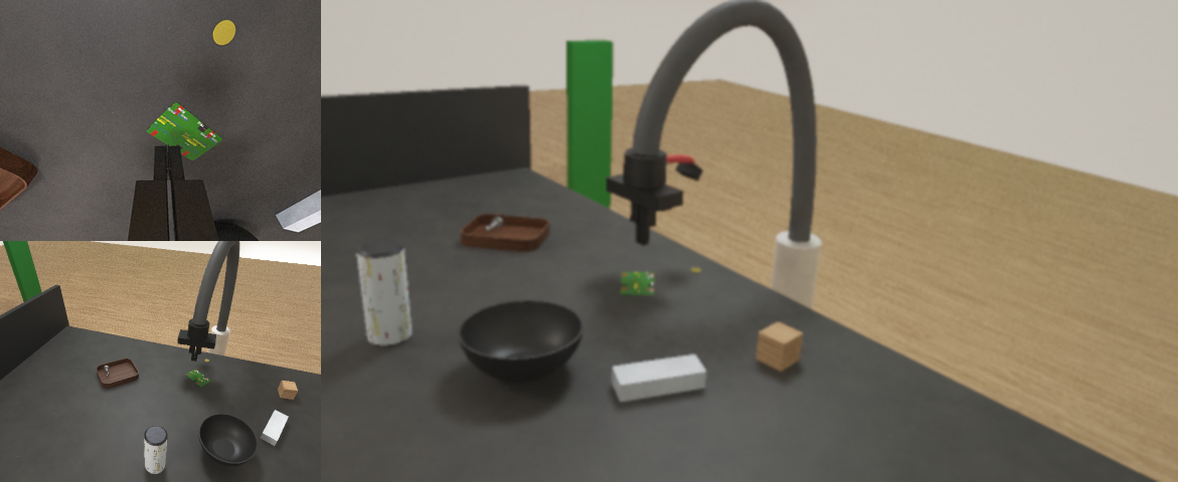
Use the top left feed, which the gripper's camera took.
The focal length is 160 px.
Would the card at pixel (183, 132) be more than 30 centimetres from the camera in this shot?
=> No
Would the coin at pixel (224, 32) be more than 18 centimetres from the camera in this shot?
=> No
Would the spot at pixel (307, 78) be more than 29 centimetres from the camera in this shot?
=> No
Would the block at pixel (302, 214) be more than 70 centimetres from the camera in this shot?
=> No
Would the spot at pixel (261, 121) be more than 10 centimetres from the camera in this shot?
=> Yes
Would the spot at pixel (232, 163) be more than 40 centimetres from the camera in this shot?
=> No
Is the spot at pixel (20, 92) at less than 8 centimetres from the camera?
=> No
